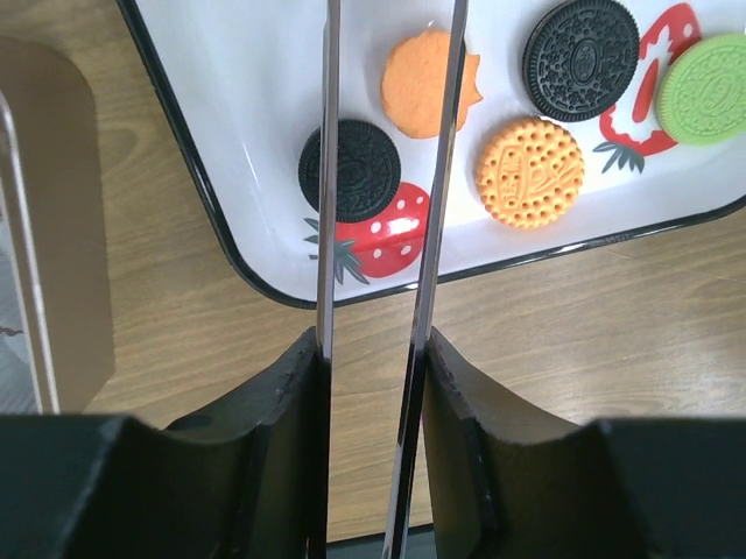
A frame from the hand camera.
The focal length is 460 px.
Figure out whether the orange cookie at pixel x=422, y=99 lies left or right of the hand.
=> right
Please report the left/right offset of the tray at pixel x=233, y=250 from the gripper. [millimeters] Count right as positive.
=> -66
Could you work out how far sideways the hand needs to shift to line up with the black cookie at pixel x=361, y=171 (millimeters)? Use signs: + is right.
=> -4
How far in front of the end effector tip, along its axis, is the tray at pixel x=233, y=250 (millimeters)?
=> 68
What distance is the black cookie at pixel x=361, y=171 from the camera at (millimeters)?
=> 202
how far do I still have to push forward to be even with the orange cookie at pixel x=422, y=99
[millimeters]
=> 95
